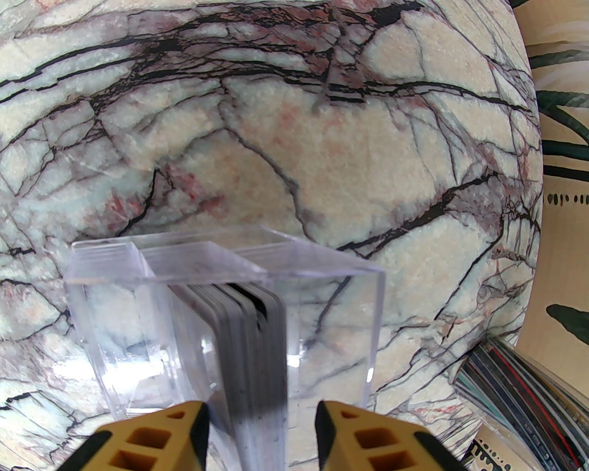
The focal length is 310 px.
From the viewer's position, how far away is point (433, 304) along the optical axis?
0.175 meters

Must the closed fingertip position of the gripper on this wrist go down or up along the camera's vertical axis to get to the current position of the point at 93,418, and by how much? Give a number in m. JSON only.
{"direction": "down", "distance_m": 0.066}

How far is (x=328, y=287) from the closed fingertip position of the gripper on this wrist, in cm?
7.4

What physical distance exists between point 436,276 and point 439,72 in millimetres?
127

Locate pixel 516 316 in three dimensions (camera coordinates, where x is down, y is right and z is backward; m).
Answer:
(0.075, 0.241, -0.210)

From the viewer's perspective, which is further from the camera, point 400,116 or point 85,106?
point 400,116

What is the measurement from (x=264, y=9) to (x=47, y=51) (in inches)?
4.38

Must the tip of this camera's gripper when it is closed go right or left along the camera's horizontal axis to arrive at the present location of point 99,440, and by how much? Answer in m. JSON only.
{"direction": "left", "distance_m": 0.043}

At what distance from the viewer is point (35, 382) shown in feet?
0.435

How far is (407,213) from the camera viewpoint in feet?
0.511

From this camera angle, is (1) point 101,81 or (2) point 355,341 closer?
(1) point 101,81

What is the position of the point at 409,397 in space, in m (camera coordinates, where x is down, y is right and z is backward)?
(0.123, 0.110, -0.194)

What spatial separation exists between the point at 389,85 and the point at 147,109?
0.396 ft

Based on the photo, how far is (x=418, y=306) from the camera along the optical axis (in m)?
0.172

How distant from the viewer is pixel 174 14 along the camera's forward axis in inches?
4.32

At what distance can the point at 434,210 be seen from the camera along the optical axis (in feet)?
0.523

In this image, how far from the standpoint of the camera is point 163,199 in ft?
0.424

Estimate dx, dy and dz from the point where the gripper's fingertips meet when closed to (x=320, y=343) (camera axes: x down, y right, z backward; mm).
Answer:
(9, 28, -71)

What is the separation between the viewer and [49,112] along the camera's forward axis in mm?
108

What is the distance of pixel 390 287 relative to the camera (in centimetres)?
16.4

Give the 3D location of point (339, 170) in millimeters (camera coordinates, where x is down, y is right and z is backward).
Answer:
(-32, 35, -142)

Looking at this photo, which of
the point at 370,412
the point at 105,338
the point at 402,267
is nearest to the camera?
the point at 370,412

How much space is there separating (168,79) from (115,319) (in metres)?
0.115

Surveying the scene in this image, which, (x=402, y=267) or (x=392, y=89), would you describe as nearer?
(x=392, y=89)

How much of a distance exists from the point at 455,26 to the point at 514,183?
125 millimetres

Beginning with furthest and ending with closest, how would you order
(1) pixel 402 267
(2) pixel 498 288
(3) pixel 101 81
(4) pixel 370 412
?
1. (2) pixel 498 288
2. (1) pixel 402 267
3. (3) pixel 101 81
4. (4) pixel 370 412

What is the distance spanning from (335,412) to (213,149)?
0.111 m
